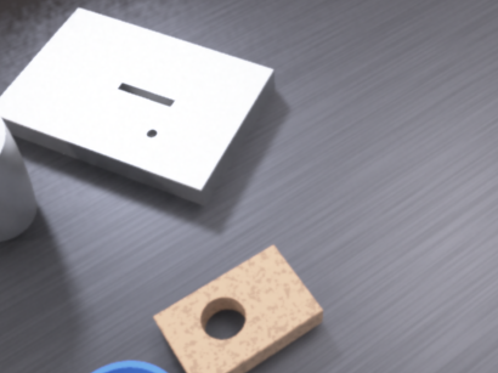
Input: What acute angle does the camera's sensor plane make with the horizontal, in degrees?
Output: 34 degrees
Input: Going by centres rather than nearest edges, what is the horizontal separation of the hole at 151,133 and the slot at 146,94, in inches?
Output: 1.0 inches
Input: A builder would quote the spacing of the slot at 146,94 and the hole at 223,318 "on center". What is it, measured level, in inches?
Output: 5.1 inches
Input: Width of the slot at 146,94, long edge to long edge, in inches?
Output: 0.2 inches
